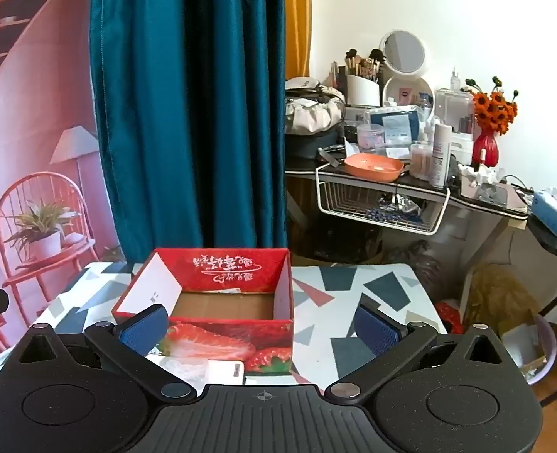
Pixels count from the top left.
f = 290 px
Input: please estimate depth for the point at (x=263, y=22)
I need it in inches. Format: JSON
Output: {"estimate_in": 22.0}
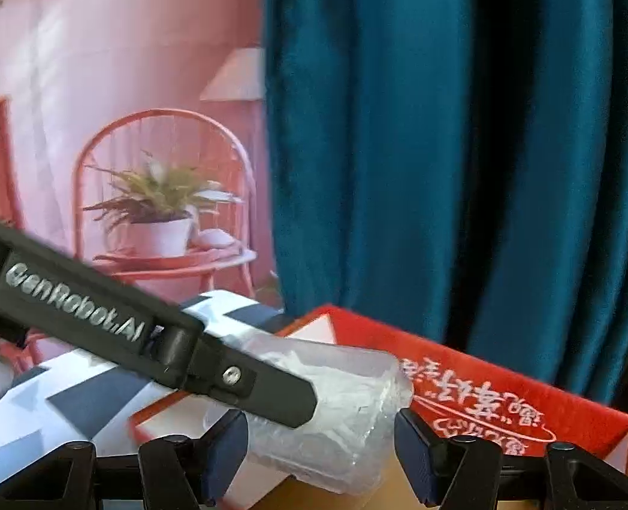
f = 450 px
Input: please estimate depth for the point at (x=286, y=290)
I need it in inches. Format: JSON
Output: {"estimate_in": 25.9}
